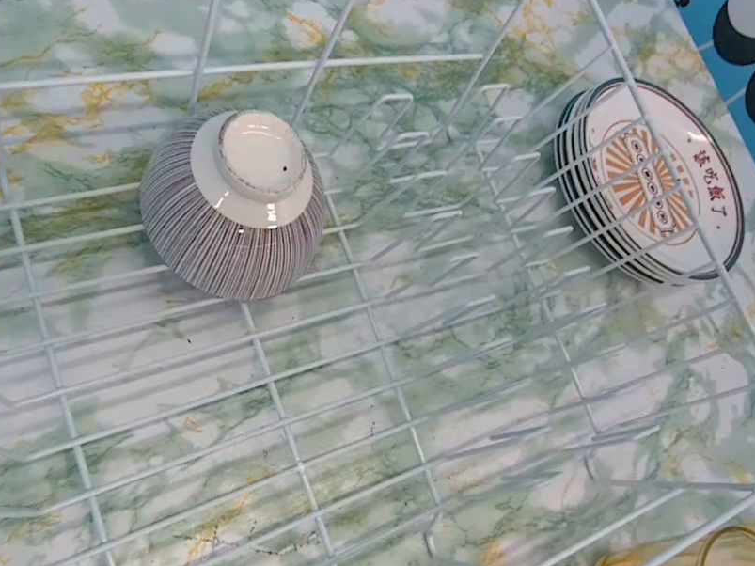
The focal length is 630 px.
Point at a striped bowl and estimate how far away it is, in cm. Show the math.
Location: (231, 185)
Edges: (141, 205), (324, 205)
Size in the image = 324 − 141 = 183 px
Physical size ≈ 10.2 cm
Depth = focal length × physical size / size in the image = 630 × 10.2 / 183 = 35.1 cm
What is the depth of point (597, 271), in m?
0.517
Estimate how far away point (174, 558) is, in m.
0.343
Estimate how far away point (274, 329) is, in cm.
40.3
